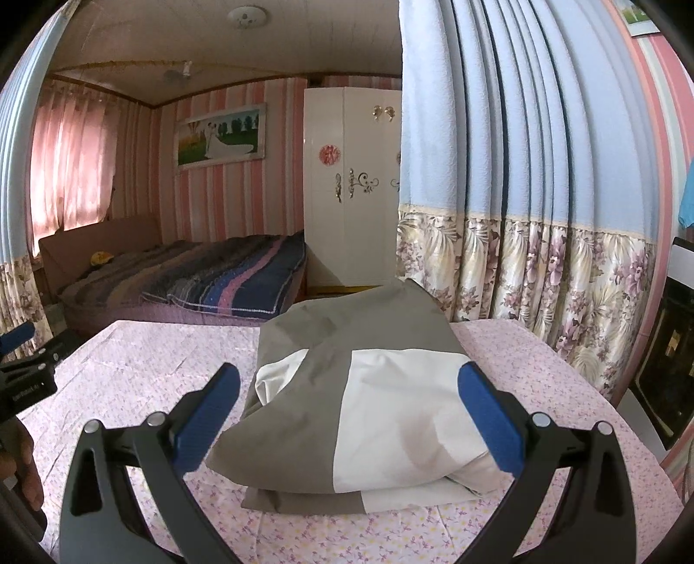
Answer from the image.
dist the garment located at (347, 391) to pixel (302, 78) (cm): 353.2
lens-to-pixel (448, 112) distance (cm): 39.9
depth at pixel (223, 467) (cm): 13.8
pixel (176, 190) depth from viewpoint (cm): 284.7
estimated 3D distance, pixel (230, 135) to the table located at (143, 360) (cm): 323.2
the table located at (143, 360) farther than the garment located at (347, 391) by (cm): 15.3
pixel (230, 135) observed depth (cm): 269.3
